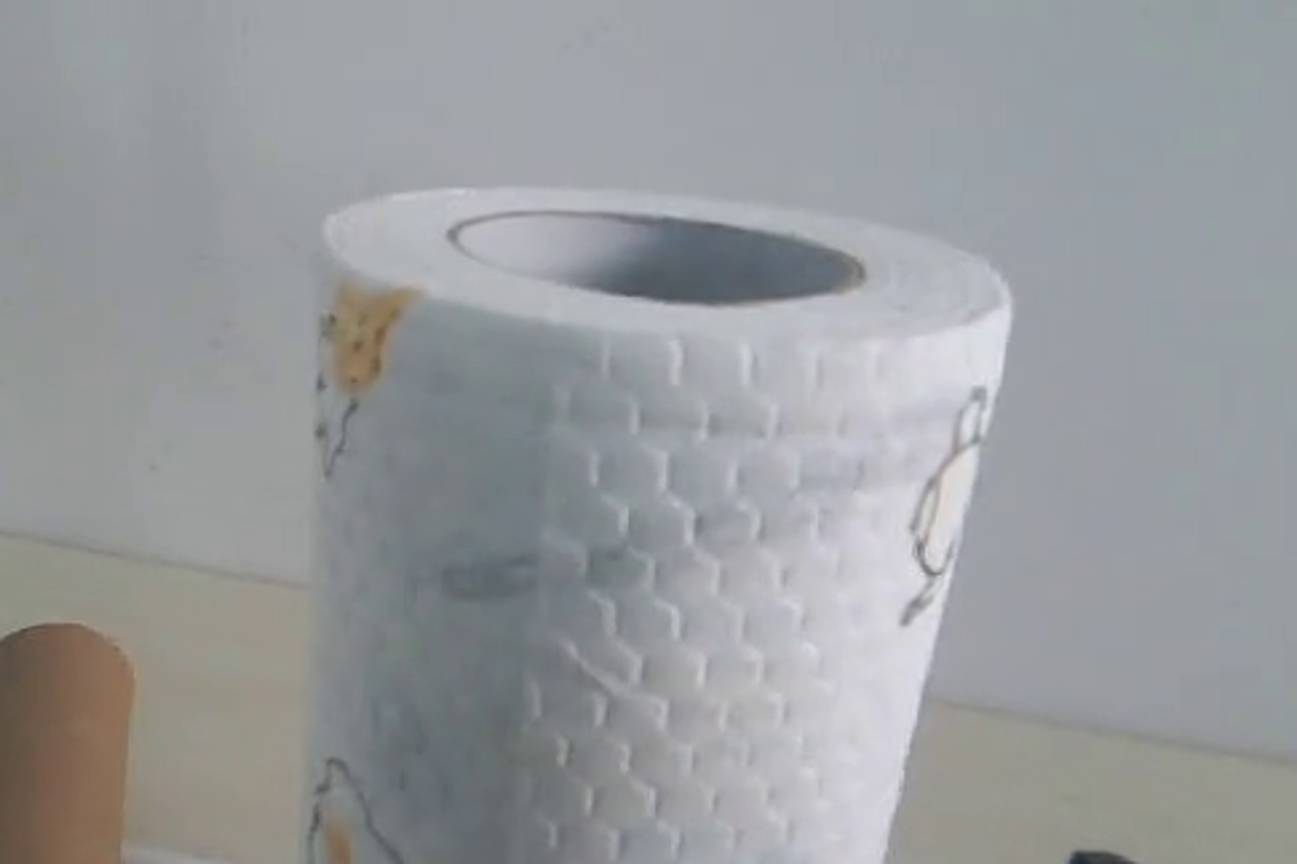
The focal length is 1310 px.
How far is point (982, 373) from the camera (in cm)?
13.8
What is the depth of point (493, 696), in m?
0.14
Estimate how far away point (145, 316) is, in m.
0.57
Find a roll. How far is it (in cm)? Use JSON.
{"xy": [651, 442], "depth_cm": 12.5}
